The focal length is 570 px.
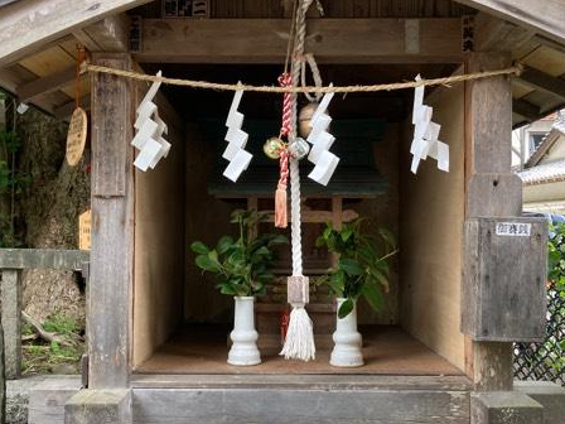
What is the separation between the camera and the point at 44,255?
408 centimetres

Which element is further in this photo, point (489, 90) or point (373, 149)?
point (373, 149)

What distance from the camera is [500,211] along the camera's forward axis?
2.90 meters

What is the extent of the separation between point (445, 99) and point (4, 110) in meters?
4.96

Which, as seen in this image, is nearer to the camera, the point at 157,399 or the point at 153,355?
the point at 157,399

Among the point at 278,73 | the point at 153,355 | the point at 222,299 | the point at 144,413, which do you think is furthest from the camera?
the point at 222,299

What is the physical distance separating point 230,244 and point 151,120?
3.10 feet

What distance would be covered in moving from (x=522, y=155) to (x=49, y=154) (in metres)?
20.5

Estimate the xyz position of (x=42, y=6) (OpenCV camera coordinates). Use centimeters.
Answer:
(-105, -89, 244)

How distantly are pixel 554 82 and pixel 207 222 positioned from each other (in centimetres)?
295

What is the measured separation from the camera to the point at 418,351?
12.3 ft

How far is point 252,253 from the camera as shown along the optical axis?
3546mm

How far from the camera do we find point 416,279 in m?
4.28

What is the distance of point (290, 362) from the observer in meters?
3.39

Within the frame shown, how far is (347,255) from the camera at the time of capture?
11.6 feet

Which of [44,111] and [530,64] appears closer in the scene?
[530,64]

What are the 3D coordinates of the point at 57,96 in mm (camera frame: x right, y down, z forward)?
(-1618, -829, 4030)

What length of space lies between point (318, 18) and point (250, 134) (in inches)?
58.5

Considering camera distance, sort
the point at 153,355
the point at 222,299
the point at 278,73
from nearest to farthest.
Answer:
the point at 153,355 → the point at 278,73 → the point at 222,299

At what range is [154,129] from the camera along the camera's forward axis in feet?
9.63

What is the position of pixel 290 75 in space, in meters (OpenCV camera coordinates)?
(0.04, -0.73, 3.02)

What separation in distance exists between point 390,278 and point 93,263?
2922 mm

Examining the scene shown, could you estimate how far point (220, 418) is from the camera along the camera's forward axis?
2937 millimetres
